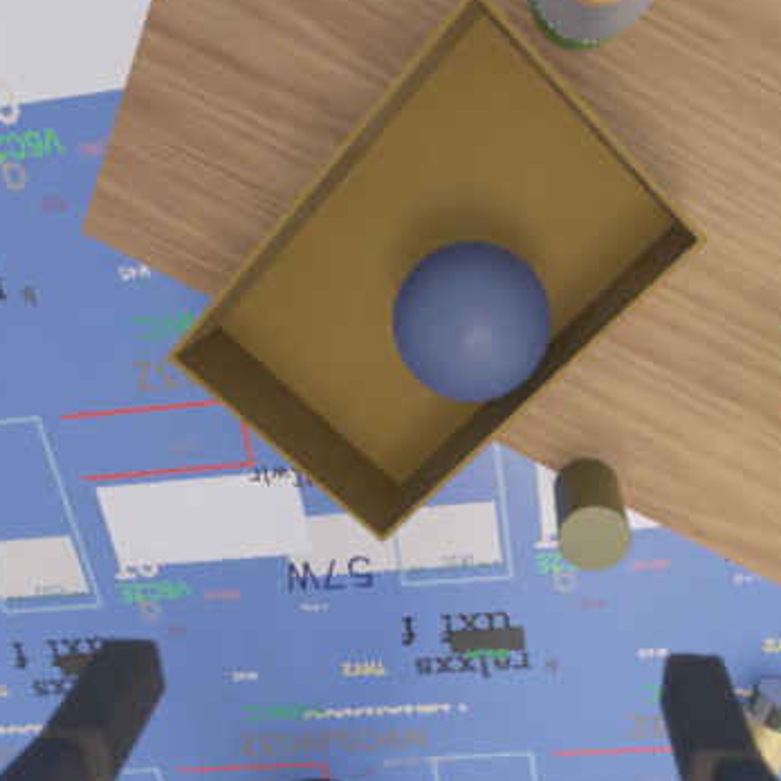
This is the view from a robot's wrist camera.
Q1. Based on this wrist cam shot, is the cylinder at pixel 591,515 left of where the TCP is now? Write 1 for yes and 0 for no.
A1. 0

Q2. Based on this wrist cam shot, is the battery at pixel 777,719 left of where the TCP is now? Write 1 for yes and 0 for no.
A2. 0

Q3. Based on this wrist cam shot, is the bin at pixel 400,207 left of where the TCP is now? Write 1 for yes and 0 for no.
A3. 1

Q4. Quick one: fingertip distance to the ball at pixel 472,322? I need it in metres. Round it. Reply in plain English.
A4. Straight-line range from the fingertips to the ball at pixel 472,322: 0.24 metres.

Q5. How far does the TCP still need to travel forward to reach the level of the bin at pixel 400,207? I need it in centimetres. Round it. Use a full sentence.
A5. Projected onto the approach axis, the distance from the fingertips to the bin at pixel 400,207 comes to 32 centimetres.

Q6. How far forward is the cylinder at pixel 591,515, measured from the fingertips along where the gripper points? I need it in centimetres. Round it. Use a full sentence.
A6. Along where the gripper points, the separation between its tips and the cylinder at pixel 591,515 is 25 centimetres.

